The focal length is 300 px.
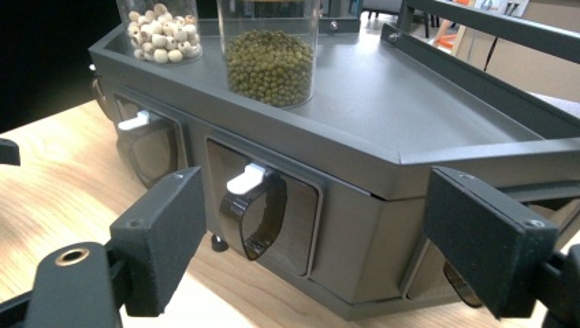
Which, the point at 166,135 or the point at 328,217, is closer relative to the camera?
the point at 328,217

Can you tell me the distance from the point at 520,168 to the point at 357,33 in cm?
29.9

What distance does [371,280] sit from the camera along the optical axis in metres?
0.162

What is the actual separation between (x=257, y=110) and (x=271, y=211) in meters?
0.059

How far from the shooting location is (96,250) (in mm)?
61

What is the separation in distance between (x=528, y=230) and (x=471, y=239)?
0.015 m

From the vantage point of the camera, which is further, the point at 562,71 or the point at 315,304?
the point at 562,71

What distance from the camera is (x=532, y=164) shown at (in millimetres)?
132

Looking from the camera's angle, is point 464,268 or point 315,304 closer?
point 464,268

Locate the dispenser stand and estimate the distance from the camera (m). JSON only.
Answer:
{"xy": [383, 171], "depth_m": 0.123}

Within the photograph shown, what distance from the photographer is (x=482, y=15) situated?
222mm

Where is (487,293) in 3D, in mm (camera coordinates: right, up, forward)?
(47, -30, 69)

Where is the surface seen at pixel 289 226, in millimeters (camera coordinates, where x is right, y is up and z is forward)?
(0, -35, 171)

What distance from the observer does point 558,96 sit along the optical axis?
1.224 metres

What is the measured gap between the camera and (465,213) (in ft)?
0.248

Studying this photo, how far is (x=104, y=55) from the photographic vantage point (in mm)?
220

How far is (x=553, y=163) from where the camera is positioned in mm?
134

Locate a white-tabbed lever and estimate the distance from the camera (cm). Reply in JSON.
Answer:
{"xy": [245, 179], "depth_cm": 15.7}

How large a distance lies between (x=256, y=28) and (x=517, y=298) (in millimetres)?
166
